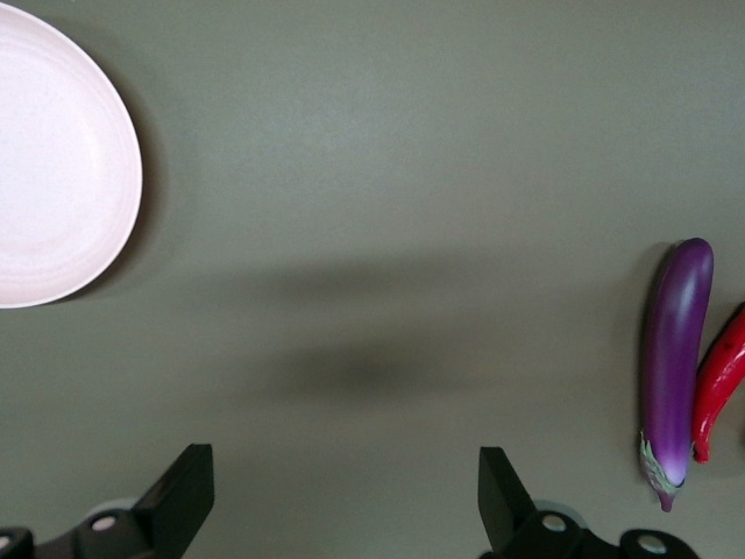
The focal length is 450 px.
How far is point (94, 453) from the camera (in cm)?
36.0
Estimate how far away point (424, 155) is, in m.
0.34
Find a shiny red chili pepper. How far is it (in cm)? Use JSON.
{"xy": [723, 367], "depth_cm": 38.6}
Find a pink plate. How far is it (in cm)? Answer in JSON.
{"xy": [71, 163], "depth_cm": 31.4}
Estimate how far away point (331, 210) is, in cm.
34.4
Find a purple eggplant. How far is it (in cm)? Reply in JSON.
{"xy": [679, 302], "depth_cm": 35.6}
